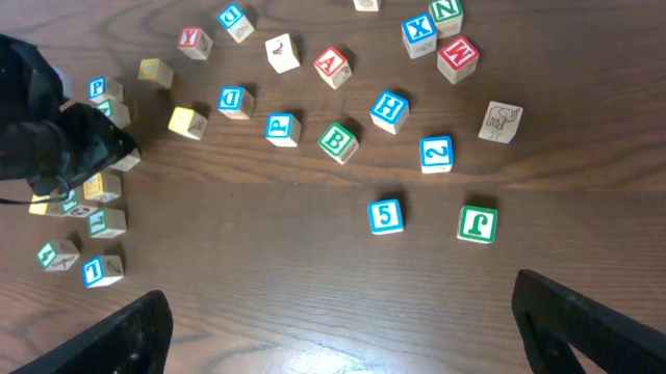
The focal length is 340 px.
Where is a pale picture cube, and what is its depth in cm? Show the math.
Position in the image: (503, 117)
Opposite edges: (495, 140), (506, 104)
Size in the image = √((506 - 495)² + (140 - 104)²) = 38 px
Real size ≈ 3.6 cm
Distance from the camera = focal length × real size / size in the image = 340 × 3.6 / 38 = 32.2 cm
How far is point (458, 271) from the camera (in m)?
0.332
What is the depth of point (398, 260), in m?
0.349
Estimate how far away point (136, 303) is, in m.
0.081
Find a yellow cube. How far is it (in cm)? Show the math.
Position in the image: (188, 123)
Opposite edges: (184, 136), (192, 110)
Size in the image = √((192 - 184)² + (136 - 110)²) = 27 px
Real size ≈ 3.4 cm
Distance from the camera = focal length × real size / size in the image = 340 × 3.4 / 27 = 42.8 cm
